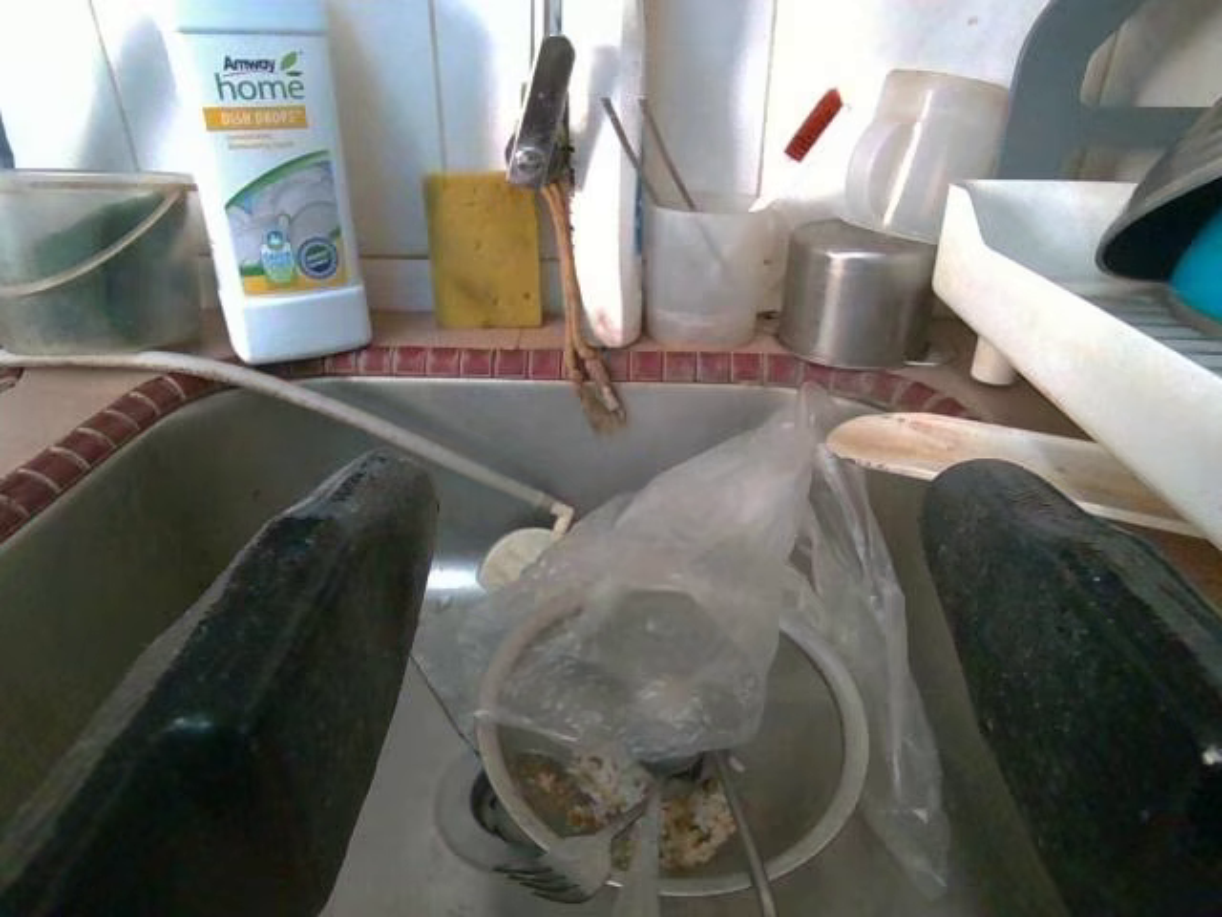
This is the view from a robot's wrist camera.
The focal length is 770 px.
Hey, how wide's the sponge at (482,218), in centimetres? 6.3
I'm wondering how far the sponge at (482,218) is from the white bottle at (252,65). I need it in centimetres. 13.4
How do the white bottle at (252,65) and the sponge at (482,218) compare, which is closer to the camera? white bottle
